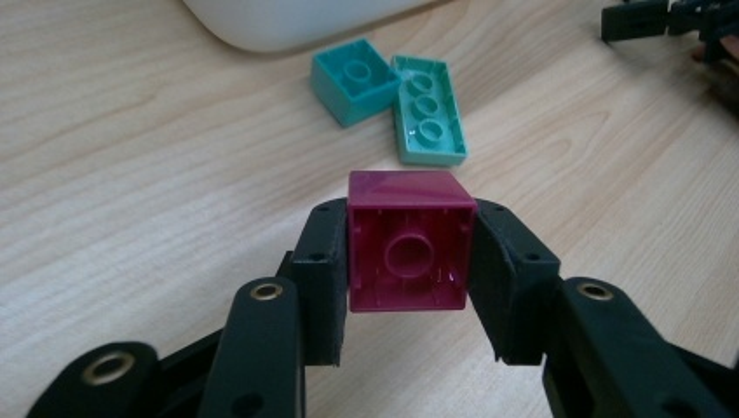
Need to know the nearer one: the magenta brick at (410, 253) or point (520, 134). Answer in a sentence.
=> Looking at the magenta brick at (410, 253) and point (520, 134), what sits nearer the lens is the magenta brick at (410, 253).
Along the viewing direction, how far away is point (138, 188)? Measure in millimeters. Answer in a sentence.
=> The range from the camera to point (138, 188) is 152 mm.
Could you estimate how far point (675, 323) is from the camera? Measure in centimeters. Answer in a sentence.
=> From the lens, point (675, 323) is about 18.7 cm away.
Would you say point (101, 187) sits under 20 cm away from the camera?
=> Yes.
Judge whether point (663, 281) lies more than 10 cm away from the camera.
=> Yes.
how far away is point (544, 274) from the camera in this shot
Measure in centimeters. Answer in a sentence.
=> From the viewpoint of this photo, point (544, 274) is 7.3 cm away.
